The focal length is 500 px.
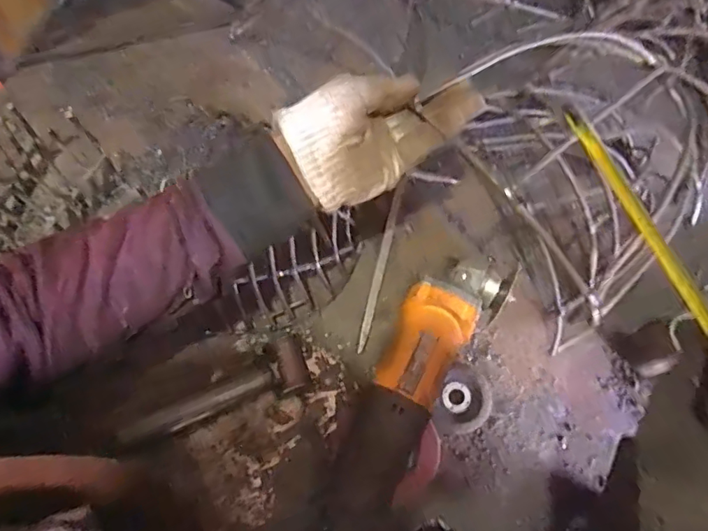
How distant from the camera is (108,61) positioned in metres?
0.61

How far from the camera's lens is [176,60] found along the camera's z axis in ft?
2.01

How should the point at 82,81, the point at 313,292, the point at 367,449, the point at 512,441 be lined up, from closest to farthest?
1. the point at 367,449
2. the point at 512,441
3. the point at 313,292
4. the point at 82,81

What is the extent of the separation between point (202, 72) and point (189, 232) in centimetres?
35.4

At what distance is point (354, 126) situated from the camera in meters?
0.36

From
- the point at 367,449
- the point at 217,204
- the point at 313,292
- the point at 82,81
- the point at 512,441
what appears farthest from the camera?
the point at 82,81

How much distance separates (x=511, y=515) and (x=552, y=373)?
0.14 meters

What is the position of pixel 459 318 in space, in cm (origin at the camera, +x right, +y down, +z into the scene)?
(9.6, 4.9, 45.6)

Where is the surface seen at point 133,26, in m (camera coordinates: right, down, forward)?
(-0.273, -0.296, 0.622)

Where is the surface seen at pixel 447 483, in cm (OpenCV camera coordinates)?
(8.7, 20.2, 46.7)

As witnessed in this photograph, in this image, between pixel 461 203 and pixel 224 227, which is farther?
pixel 461 203

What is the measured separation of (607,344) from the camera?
1.699ft

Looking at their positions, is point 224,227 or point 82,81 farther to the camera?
point 82,81

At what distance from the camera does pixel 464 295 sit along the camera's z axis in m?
0.46

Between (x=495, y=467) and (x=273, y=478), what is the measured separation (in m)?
0.21

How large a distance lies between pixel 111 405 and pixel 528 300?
425 millimetres

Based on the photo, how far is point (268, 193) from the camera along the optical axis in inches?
13.49

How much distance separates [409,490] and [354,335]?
15.4cm

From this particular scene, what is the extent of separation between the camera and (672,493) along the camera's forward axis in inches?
9.43

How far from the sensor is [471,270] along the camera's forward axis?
47.6 centimetres

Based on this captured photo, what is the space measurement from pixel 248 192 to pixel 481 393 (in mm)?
300

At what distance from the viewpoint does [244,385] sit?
471 mm
